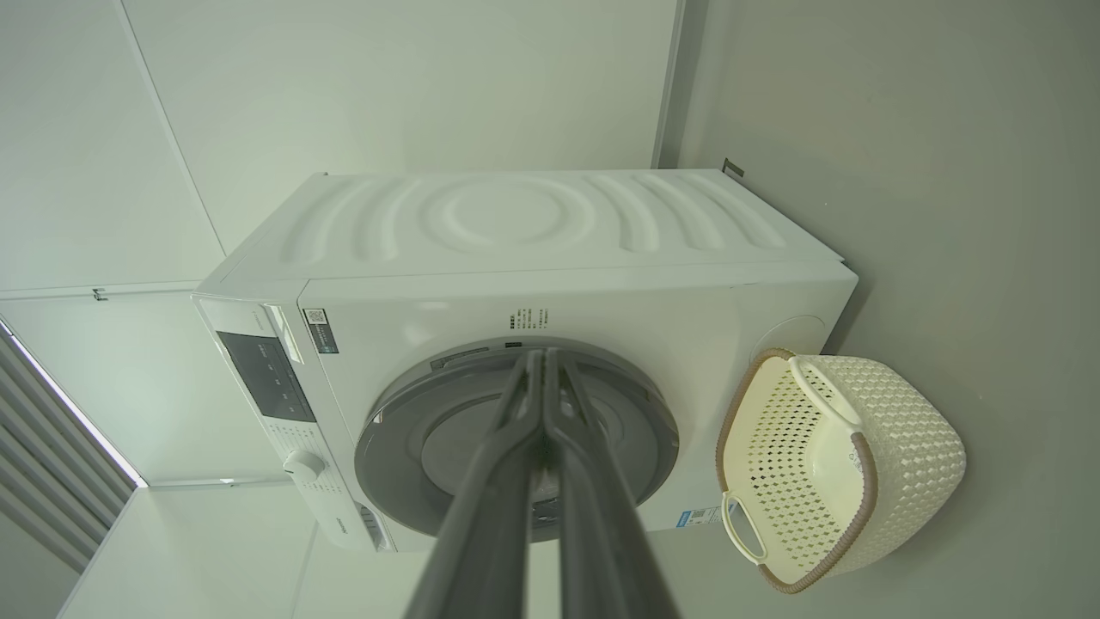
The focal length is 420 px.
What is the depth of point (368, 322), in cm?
46.6
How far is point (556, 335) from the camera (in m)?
0.51
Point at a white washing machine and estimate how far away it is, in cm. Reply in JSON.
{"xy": [406, 276], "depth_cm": 47.9}
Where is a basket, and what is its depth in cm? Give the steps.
Location: (842, 456)
Opposite edges: (732, 540), (906, 381)
Apparent size = √((906 − 732)² + (540 − 381)²) = 236 px
Physical size ≈ 30.1 cm
Depth = focal length × physical size / apparent size = 420 × 30.1 / 236 = 53.6 cm
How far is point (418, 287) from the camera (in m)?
0.47
